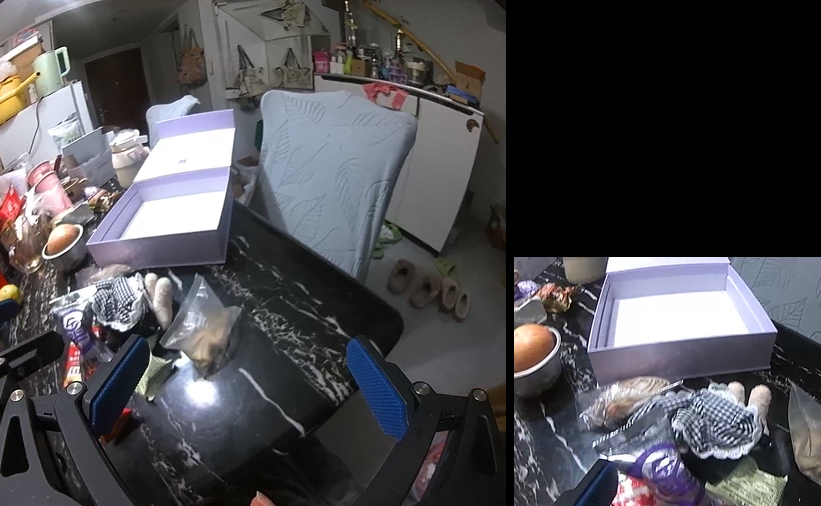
(1) State how much farther from the camera the open purple box at (679,325) is than the surface at (747,441).
[A] 19.8 centimetres
[B] 34.0 centimetres
Solution: A
(2) Estimate the extra distance from the camera to the surface at (680,280) compared with the surface at (717,345).
[A] 26.6 centimetres
[B] 9.7 centimetres
[C] 44.2 centimetres
[D] 16.0 centimetres
Solution: D
(3) Measure how far the open purple box at (679,325) and the metal bowl at (531,373) are from each other.
[A] 33.9 centimetres
[B] 22.8 centimetres
Solution: B
(4) Give me the range from the camera to the soft checkered doll at (714,419).
[A] 39.9 centimetres
[B] 21.5 centimetres
Solution: B
(5) Hey, which is nearer the camera, the metal bowl at (531,373) or the surface at (785,479)?
[A] the metal bowl at (531,373)
[B] the surface at (785,479)
Solution: B
(6) Tell me the distance between the camera and the surface at (726,346).
[A] 29.9 centimetres
[B] 19.4 centimetres
Solution: A
